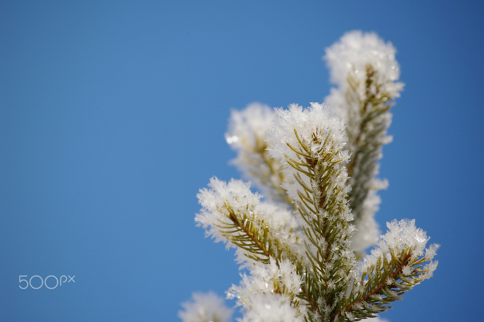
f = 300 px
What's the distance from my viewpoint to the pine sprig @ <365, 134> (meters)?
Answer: about 0.127 metres
